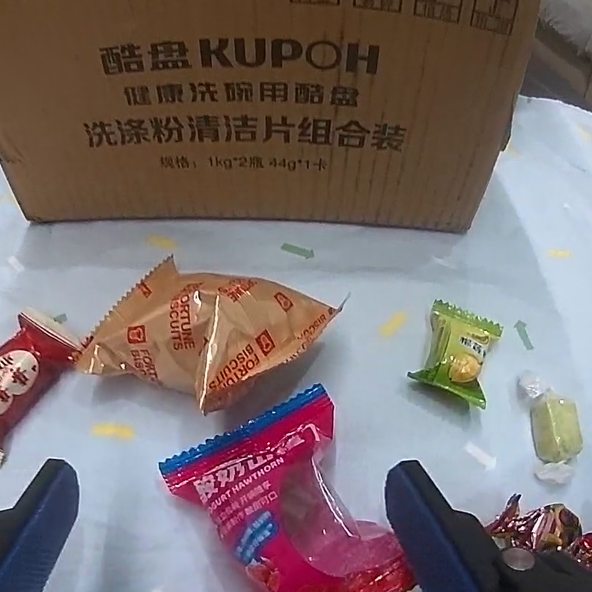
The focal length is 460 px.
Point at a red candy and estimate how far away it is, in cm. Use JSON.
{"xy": [25, 365], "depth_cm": 15.7}
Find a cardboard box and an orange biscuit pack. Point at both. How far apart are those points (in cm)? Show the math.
Cardboard box: at (208, 55), depth: about 14.3 cm
Orange biscuit pack: at (200, 335), depth: about 13.9 cm
Offset across the image: about 10.2 cm
Depth offset = 14.3 - 13.9 = 0.4 cm
Straight-line distance = sqrt(offset across the image^2 + depth offset^2) = sqrt(10.2^2 + 0.4^2) = 10.2 cm
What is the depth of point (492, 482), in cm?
13.7
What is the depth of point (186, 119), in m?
0.168
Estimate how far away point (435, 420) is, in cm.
15.3
